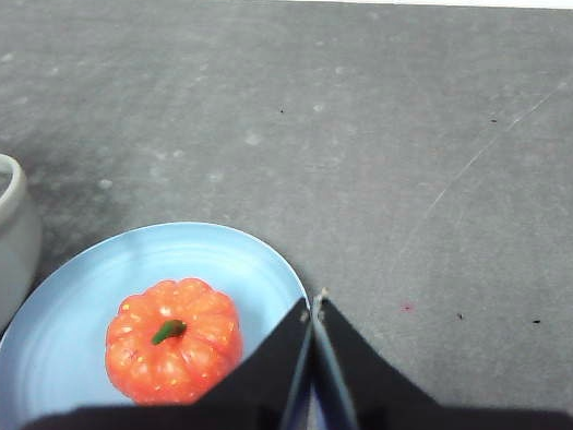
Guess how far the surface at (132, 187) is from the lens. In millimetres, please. 456
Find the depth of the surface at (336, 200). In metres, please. 0.432
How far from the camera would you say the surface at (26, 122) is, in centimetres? 53.3
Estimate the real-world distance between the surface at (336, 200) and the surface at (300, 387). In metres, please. 0.339
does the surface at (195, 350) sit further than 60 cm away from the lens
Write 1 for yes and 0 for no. 0
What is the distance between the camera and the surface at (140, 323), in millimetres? 288
